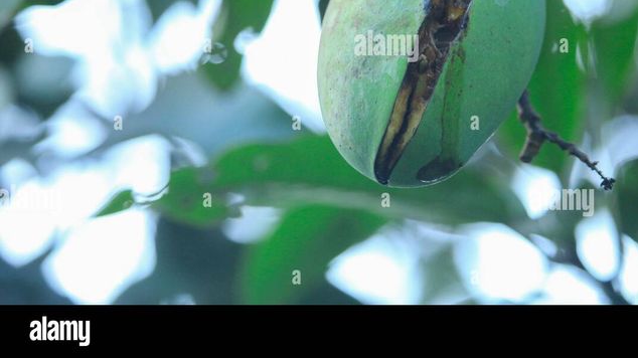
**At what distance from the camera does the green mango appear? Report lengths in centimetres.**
48.8 cm

